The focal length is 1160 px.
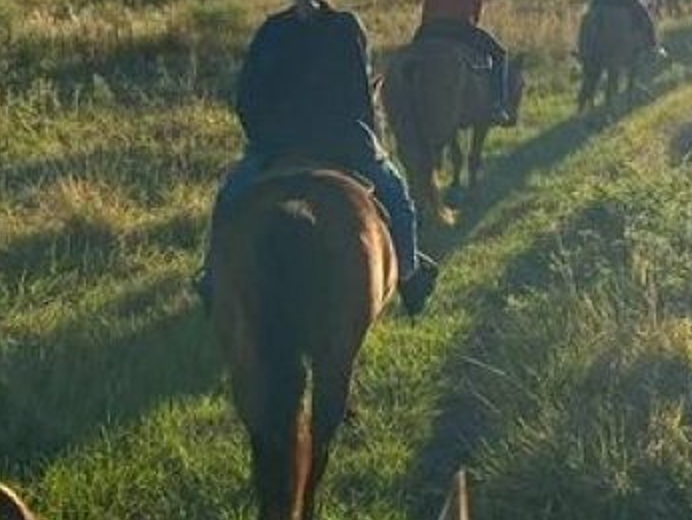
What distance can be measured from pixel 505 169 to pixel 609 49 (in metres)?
3.59

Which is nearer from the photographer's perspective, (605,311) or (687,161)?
(605,311)

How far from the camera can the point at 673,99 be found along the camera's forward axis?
49.8 feet

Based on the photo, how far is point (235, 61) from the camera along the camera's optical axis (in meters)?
17.8

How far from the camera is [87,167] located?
11.2m

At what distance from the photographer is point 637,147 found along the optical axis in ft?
38.3

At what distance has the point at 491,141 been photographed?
44.5ft

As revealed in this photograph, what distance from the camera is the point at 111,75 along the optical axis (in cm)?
1724

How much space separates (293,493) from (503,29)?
58.0ft

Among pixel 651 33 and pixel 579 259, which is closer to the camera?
pixel 579 259

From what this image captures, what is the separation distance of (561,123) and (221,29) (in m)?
6.87

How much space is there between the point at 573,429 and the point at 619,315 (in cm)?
144

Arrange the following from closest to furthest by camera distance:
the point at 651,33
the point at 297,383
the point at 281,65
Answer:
the point at 297,383
the point at 281,65
the point at 651,33

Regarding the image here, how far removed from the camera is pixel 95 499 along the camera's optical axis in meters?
5.12

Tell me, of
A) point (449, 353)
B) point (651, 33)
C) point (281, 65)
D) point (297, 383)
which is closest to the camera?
point (297, 383)

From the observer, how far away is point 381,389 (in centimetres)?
632

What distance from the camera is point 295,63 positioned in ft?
17.9

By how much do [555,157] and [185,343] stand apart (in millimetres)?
6571

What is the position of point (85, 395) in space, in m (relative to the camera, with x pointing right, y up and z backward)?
(-1.29, -0.66, -6.10)

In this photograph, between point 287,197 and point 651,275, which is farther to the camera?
point 651,275

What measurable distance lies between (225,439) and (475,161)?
20.8 ft

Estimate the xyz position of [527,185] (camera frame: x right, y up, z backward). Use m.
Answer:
(1.76, 0.72, -11.13)

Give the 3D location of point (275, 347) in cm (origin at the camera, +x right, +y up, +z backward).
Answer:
(-25, -31, -436)
